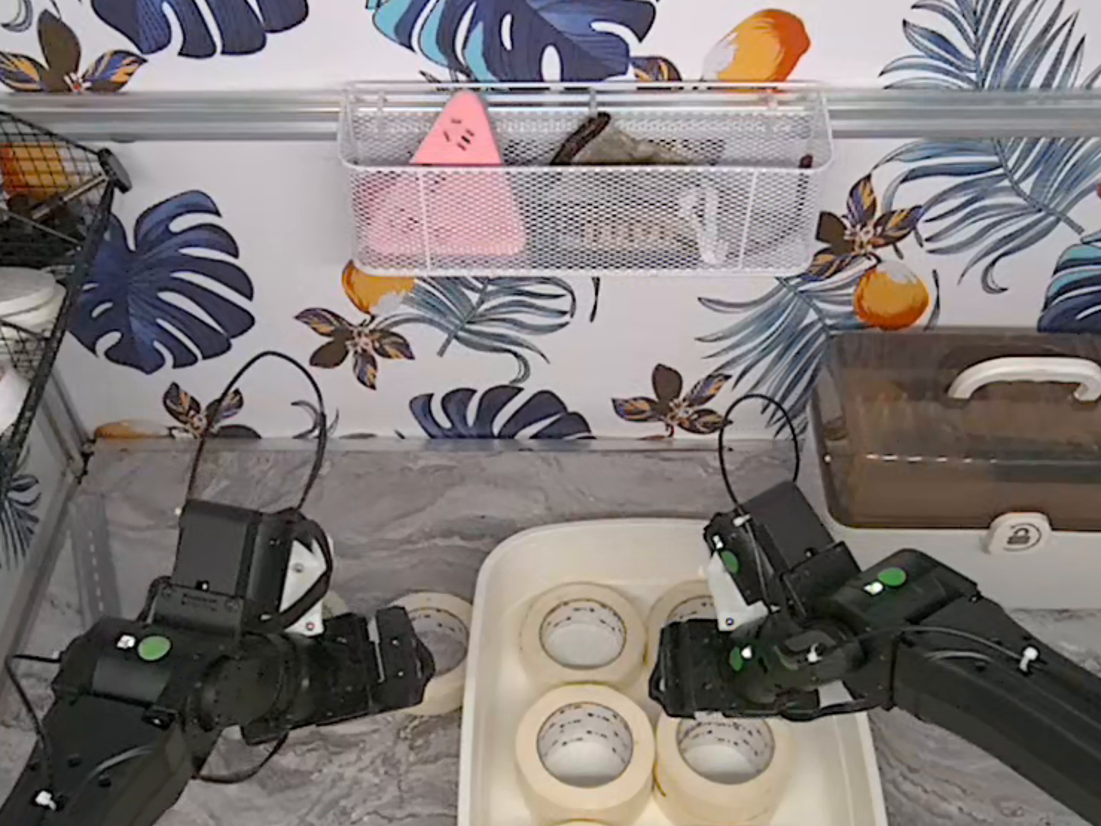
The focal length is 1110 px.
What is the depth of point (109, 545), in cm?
115.0
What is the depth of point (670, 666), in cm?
78.0
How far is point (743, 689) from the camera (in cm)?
75.4
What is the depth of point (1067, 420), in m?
0.967
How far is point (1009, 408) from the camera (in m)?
0.965
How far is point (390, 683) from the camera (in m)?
0.718
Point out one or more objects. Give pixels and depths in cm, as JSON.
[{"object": "cream tape roll", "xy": [586, 634], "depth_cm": 106.6}, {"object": "brown lidded storage case", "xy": [1089, 453], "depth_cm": 109.9}, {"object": "cream tape roll", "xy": [583, 753], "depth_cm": 98.6}]
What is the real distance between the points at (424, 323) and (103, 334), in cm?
33.6
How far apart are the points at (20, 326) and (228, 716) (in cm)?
41.3
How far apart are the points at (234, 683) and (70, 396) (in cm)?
76.5
